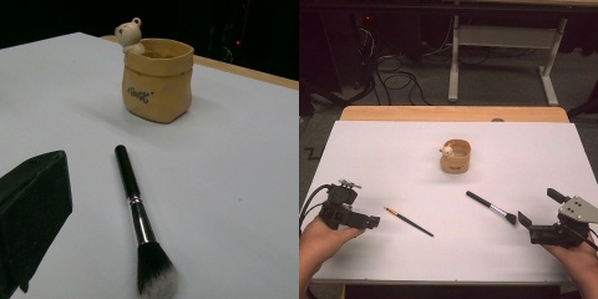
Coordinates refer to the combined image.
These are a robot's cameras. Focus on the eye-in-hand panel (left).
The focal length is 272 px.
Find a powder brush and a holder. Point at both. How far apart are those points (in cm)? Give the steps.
Powder brush: at (141, 218), depth: about 19.0 cm
Holder: at (159, 81), depth: about 28.5 cm
Difference across the image: about 12.0 cm
Depth difference = 28.5 - 19.0 = 9.5 cm
Distance = sqrt(difference across the image^2 + depth difference^2) = sqrt(12.0^2 + 9.5^2) = 15.3 cm
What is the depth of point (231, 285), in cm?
16.4
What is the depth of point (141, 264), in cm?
15.9
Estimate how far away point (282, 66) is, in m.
1.611
